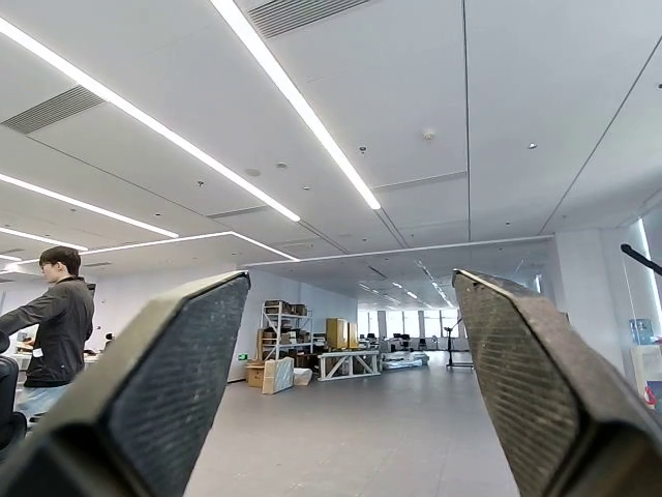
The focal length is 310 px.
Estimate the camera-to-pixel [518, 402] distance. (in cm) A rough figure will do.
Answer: 8 cm
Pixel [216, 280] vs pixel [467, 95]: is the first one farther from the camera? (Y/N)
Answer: N
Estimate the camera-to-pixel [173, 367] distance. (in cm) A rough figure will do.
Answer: 7 cm
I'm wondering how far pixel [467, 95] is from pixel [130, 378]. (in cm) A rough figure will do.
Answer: 286 cm
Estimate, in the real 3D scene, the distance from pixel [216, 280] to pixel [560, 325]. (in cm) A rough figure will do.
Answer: 8 cm
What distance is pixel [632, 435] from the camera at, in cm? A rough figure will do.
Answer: 6 cm
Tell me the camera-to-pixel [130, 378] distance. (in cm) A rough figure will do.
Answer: 6 cm
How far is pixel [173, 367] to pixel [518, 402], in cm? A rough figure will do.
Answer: 8 cm
